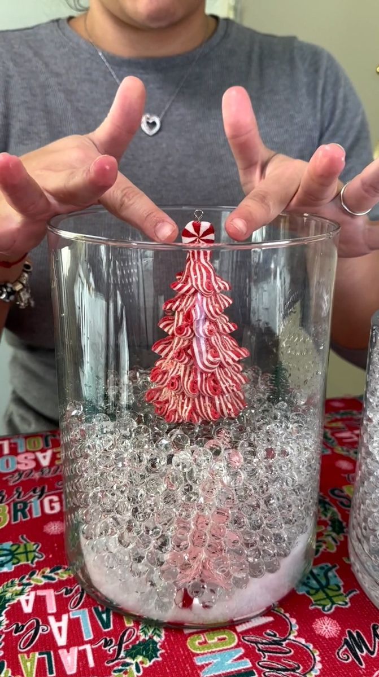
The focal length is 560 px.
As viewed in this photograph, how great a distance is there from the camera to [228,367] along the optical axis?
35cm

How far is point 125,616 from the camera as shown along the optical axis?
35 centimetres

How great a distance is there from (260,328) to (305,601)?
0.59 feet

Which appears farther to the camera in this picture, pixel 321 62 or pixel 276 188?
pixel 321 62

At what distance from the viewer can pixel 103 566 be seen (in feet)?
1.14

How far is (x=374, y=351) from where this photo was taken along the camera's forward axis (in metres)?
0.36

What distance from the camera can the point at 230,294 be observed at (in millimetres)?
357

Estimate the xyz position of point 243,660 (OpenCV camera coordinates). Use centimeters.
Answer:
(3, 18, 32)

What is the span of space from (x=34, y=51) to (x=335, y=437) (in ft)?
2.08

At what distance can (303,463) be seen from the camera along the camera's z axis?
364 millimetres

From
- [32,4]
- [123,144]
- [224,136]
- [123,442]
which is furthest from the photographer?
[32,4]

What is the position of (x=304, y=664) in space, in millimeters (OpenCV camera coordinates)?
(65, 184, 317)

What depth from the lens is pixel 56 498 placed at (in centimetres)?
47

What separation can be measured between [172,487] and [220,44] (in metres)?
0.68

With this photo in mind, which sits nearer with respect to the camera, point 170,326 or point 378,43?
point 170,326

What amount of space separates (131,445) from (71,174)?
174 millimetres

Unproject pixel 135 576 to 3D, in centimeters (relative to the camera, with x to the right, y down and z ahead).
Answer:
(-3, 14, 34)

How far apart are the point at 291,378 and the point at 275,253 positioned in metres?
0.10

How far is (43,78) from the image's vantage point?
0.74 metres

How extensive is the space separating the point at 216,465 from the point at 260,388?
0.26 feet

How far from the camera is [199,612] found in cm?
33

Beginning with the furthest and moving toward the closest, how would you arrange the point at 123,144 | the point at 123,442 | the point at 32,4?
the point at 32,4 → the point at 123,144 → the point at 123,442

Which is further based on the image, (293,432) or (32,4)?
(32,4)
